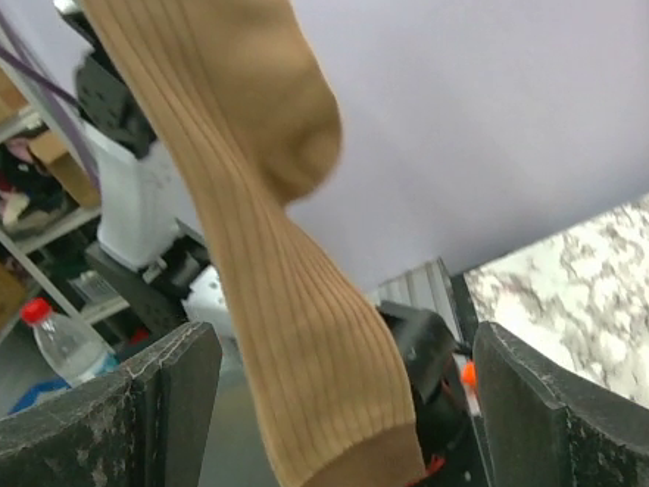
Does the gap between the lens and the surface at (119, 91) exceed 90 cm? no
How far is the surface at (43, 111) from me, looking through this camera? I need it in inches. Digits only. 25.6
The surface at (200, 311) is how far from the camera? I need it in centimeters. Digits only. 57.7
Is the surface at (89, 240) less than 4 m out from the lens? yes
